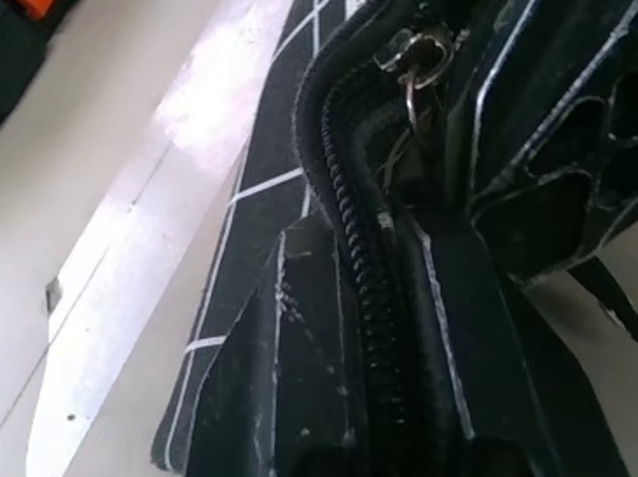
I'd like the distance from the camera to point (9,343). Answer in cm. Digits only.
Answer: 22.6
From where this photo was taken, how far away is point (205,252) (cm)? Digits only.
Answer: 19.6
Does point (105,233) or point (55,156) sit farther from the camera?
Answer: point (55,156)
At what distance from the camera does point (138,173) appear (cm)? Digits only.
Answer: 23.3
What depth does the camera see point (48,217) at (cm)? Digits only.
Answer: 25.3
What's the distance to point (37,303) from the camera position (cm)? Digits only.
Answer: 22.9
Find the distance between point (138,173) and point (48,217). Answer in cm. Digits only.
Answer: 4.7
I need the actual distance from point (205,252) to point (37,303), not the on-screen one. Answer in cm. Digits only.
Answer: 7.2
